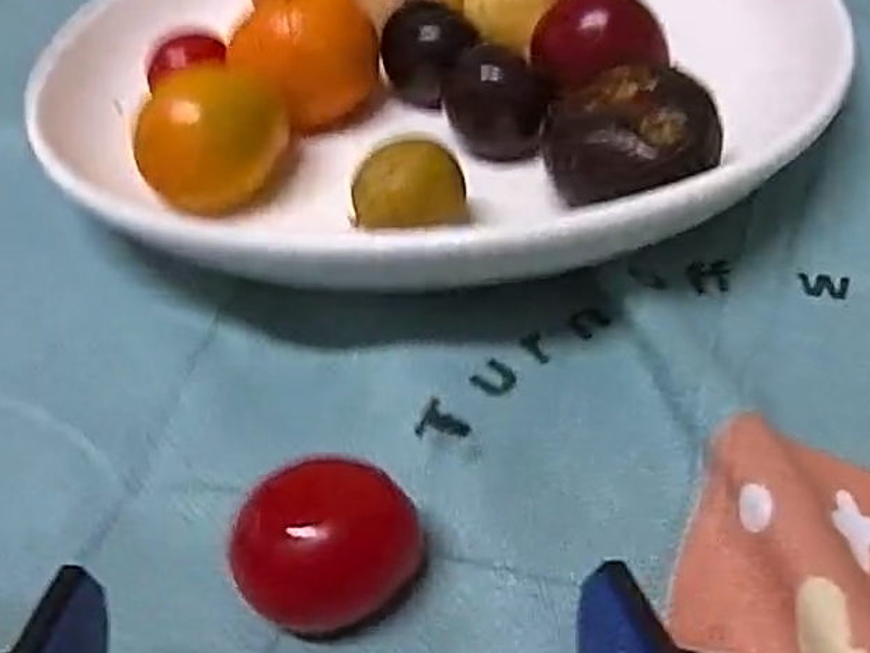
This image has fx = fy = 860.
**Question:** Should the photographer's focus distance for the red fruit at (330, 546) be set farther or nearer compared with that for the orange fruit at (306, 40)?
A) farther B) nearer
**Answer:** B)

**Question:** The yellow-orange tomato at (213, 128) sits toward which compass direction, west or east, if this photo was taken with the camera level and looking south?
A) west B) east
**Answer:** B)

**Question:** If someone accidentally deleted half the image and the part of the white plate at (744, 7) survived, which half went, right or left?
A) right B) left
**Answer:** B)

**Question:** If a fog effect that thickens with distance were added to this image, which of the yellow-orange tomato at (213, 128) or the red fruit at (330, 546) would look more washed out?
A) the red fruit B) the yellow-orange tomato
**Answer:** B)

